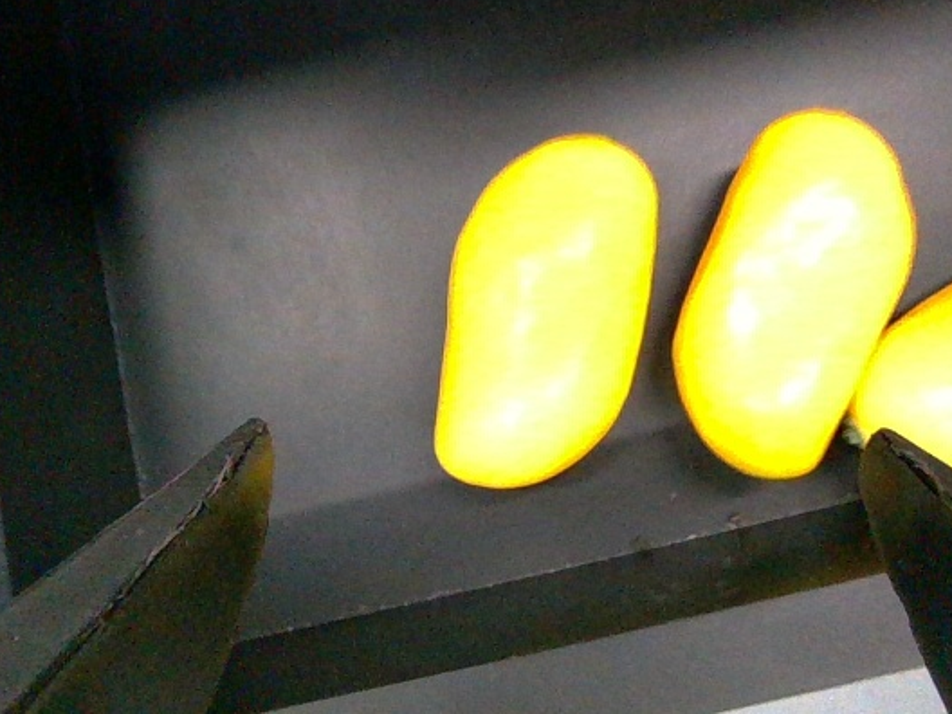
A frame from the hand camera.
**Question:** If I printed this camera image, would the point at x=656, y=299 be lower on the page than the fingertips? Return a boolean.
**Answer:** false

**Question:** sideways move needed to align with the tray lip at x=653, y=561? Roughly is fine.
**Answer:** 3 cm right

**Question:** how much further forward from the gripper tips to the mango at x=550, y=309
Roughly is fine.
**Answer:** approx. 8 cm

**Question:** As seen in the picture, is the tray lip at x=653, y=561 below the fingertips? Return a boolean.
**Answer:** true

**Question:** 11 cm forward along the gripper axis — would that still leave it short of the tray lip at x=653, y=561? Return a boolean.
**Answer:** false

